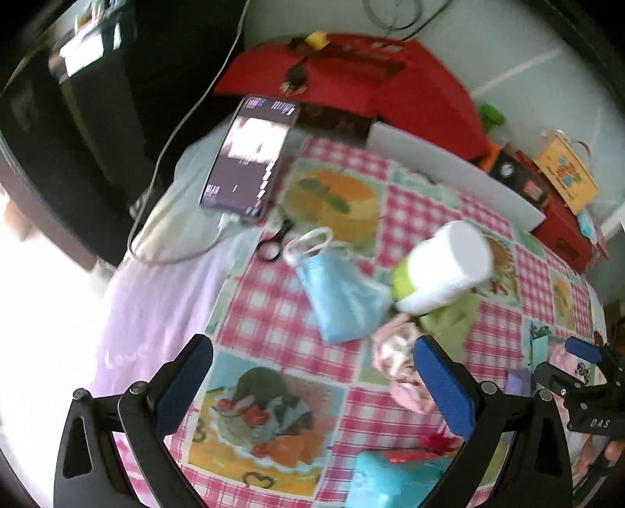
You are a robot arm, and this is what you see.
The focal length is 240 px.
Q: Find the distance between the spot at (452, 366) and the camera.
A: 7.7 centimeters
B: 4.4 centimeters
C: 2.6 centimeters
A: A: 7.7 centimeters
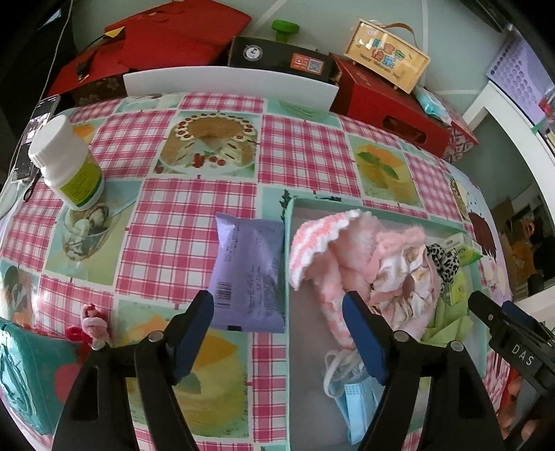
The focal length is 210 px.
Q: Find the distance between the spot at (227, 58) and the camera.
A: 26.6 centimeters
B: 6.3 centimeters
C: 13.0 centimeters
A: A: 26.6 centimeters
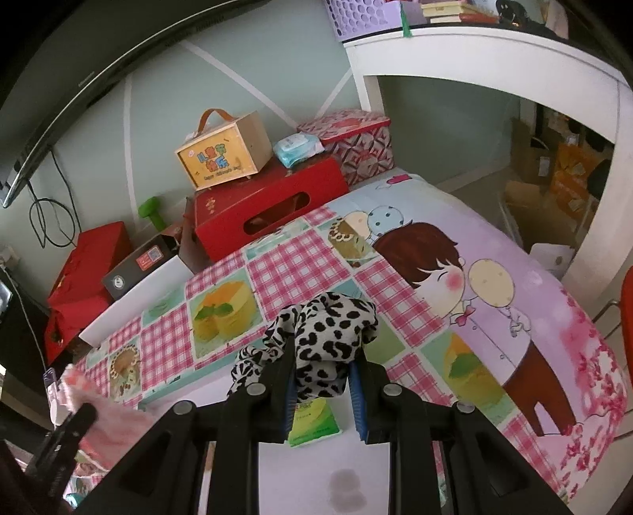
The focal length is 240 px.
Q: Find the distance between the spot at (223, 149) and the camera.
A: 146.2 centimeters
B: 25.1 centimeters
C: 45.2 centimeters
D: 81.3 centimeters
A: C: 45.2 centimeters
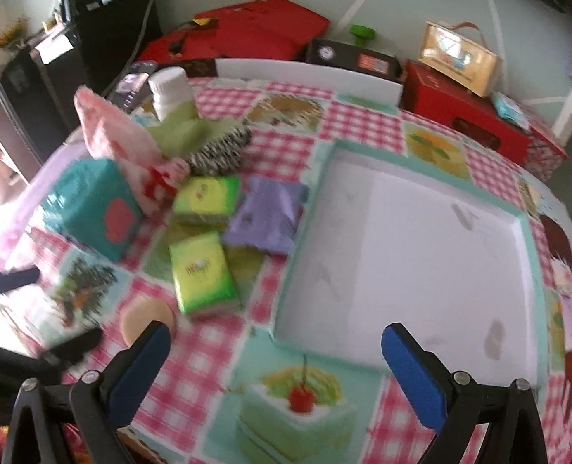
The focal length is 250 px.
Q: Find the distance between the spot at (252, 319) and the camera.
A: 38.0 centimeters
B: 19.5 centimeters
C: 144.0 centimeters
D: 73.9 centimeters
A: B: 19.5 centimeters
